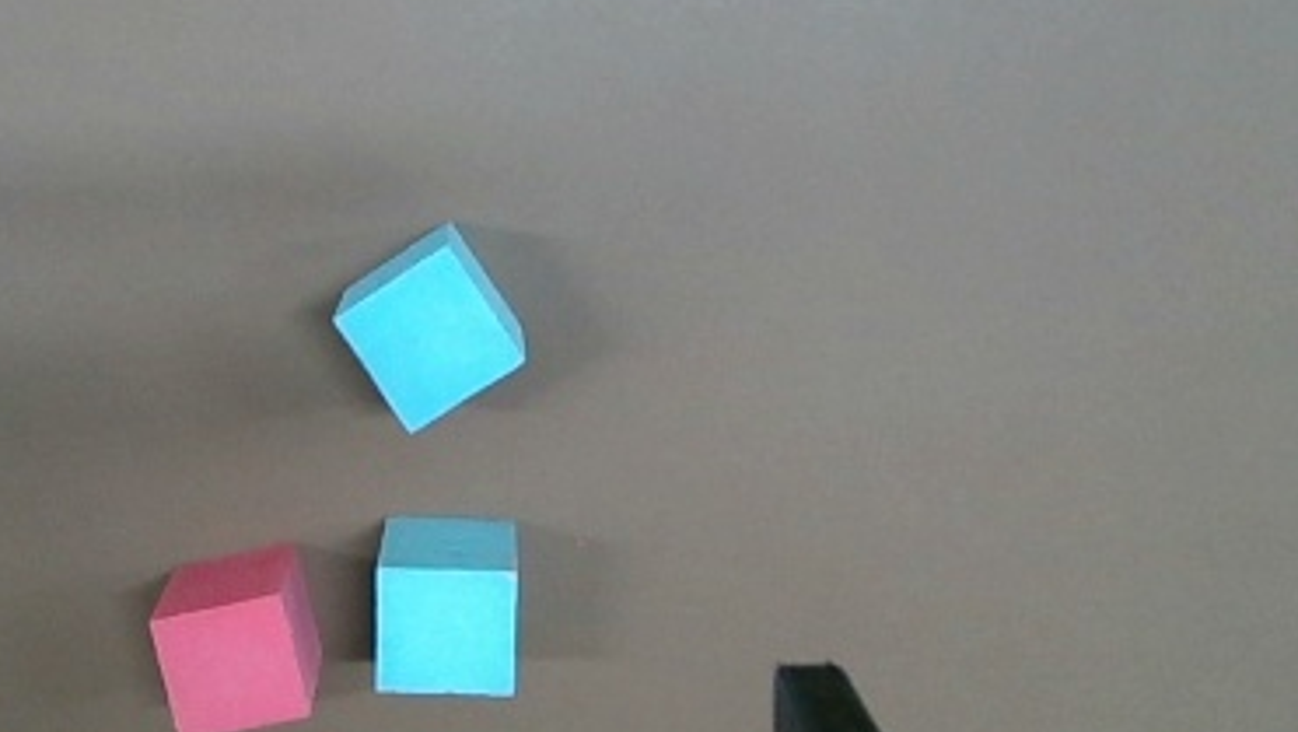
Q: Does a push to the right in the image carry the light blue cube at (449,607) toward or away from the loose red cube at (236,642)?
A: Away from.
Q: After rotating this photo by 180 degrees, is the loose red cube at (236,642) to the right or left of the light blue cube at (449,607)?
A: Right.
